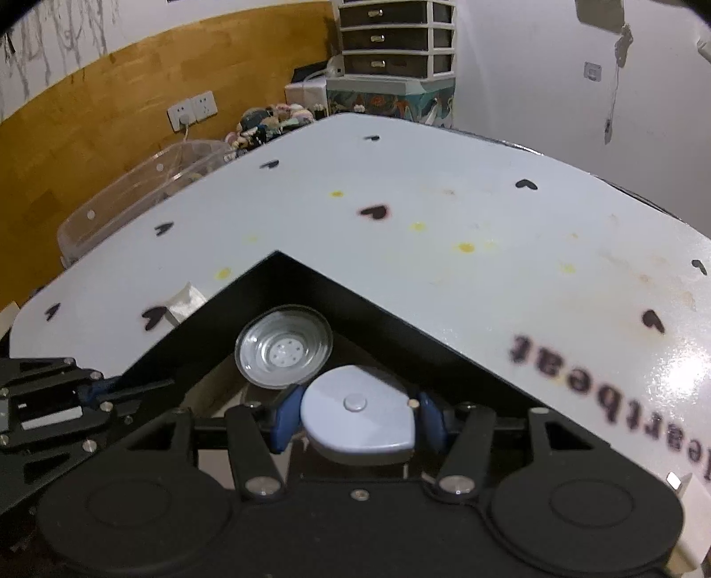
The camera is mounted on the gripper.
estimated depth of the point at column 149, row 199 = 17.6 in
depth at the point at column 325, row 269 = 10.8 in
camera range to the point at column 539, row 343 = 8.1 in
